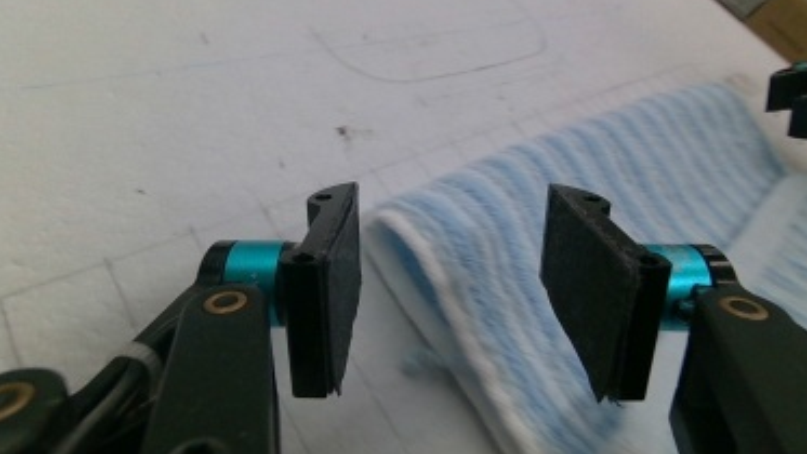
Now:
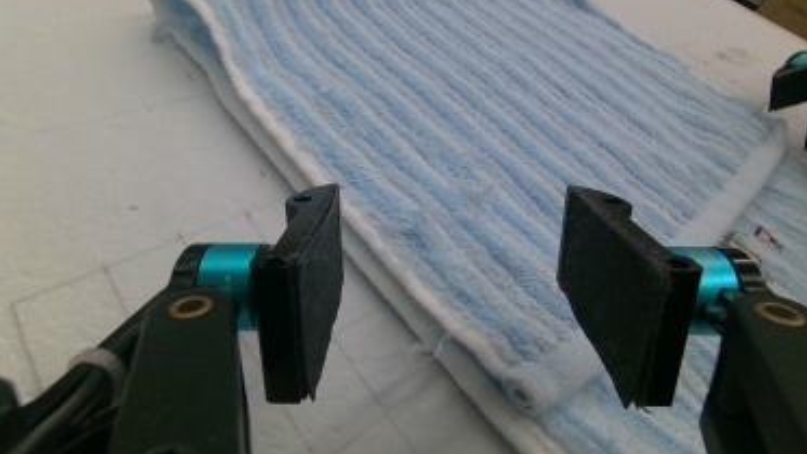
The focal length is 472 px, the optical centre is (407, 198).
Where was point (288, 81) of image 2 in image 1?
[312, 57]
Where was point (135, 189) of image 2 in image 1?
[142, 169]
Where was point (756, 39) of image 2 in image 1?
[760, 67]
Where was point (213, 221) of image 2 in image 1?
[228, 215]
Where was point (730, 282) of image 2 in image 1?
on the gripper
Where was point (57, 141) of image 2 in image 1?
[53, 101]
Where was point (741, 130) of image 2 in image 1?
[743, 164]
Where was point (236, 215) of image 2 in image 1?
[253, 210]
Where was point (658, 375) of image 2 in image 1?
on the gripper
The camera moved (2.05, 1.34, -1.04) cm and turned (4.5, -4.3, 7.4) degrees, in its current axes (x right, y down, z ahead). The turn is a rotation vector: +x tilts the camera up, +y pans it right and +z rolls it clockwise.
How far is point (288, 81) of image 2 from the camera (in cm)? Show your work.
Same point in image 1: (312, 57)
Lens distortion: small
Corrected for the turn = (312, 57) rotated by (-4.5, 4.3, -7.4) degrees = (335, 109)
Disparity in x = 335 - 288 = 47 px
Pixels from centre = 335 - 407 = -72 px
Depth = (focal length * move right - pixels from centre * move ahead) / disparity = (472 * 2.05 - (-72) * (-1.04)) / 47 = (967.6 - 74.88) / 47 = 892.72 / 47 = 19.0 cm
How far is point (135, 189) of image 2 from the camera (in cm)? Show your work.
Same point in image 1: (142, 169)
Lens distortion: small
Corrected for the turn = (142, 169) rotated by (-4.5, 4.3, -7.4) degrees = (187, 237)
Disparity in x = 187 - 135 = 52 px
Pixels from centre = 187 - 407 = -220 px
Depth = (focal length * move right - pixels from centre * move ahead) / disparity = (472 * 2.05 - (-220) * (-1.04)) / 52 = (967.6 - 228.8) / 52 = 738.8 / 52 = 14.2 cm
